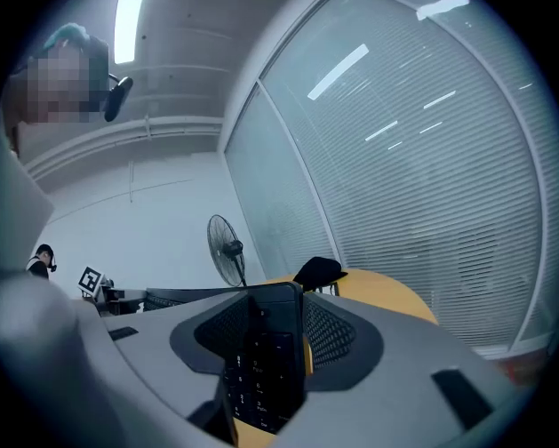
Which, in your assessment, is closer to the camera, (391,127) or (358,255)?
(391,127)

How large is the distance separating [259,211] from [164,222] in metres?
1.15

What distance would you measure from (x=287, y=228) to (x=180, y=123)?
5.996 ft

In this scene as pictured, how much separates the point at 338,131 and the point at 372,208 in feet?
1.41

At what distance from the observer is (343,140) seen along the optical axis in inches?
22.73

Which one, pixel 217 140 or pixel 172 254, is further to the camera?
pixel 217 140

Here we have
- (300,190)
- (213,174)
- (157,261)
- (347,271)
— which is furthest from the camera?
(213,174)

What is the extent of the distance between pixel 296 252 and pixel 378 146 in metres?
0.88

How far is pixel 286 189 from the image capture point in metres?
0.98

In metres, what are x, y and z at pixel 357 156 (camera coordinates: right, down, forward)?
(0.376, -0.323, 0.552)

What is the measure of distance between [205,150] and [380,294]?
246.9 centimetres

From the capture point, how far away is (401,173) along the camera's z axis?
42.7 centimetres

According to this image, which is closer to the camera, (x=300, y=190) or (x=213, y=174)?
(x=300, y=190)

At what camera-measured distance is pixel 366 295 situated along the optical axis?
373 mm

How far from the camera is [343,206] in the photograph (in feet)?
2.24

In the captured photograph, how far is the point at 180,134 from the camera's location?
133.3cm

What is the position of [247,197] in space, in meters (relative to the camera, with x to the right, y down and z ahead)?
(-0.362, -0.297, 1.479)

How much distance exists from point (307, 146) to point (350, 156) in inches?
11.35

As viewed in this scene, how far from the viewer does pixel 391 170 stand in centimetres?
45.5

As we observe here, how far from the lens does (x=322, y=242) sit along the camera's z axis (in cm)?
84.9

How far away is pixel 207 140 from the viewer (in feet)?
6.03

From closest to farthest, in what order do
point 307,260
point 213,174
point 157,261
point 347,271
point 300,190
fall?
point 347,271 < point 300,190 < point 307,260 < point 157,261 < point 213,174

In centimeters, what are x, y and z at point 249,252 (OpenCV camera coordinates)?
(-36.8, 34.1, 159.1)
